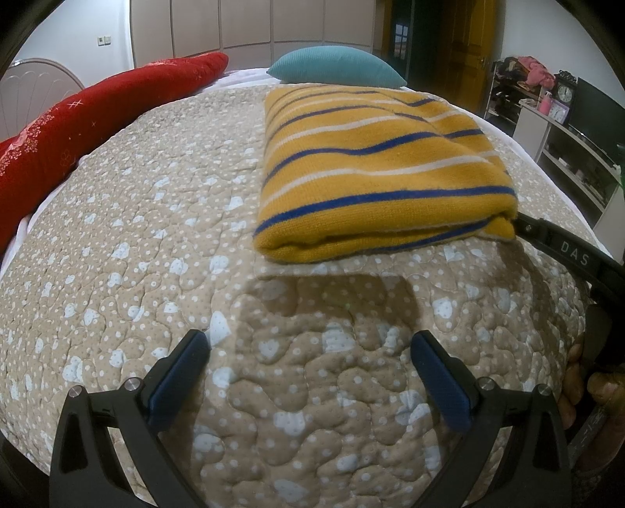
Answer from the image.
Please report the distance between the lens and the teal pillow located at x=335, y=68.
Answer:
approximately 60.3 cm
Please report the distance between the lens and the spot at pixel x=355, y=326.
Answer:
approximately 15.4 cm
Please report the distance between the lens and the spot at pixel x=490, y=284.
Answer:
approximately 17.2 cm
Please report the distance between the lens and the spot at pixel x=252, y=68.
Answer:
approximately 156.2 cm
